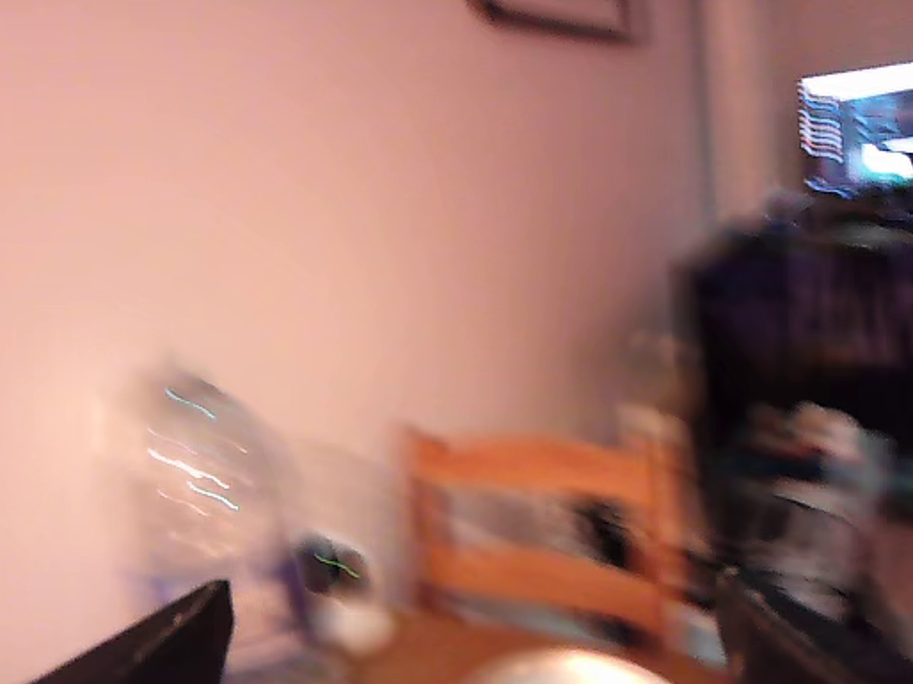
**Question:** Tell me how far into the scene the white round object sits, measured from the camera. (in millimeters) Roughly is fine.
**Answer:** approximately 847 mm

